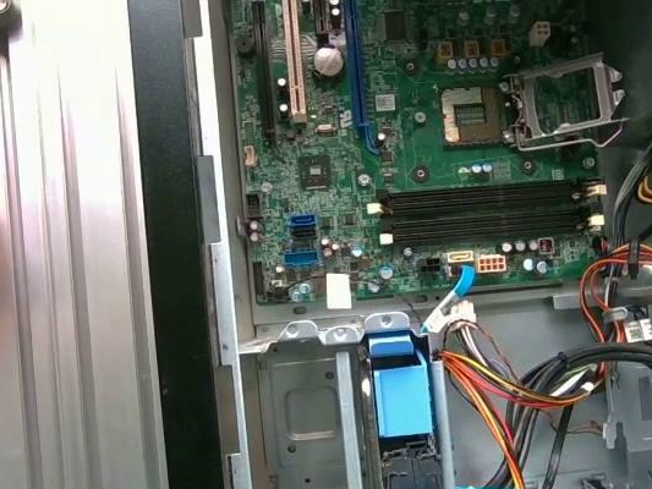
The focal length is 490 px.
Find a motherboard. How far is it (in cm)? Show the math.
Location: (418, 133)
Opposite edges: (241, 152), (597, 134)
Size in the image = √((597 − 241)² + (152 − 134)²) = 356 px
Real size ≈ 24.2 cm
Depth = focal length × real size ÷ size in the image = 490 × 24.2 ÷ 356 = 33.3 cm
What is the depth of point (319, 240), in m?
0.328
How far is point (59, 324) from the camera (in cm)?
33.6
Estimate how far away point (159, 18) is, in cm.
17.1
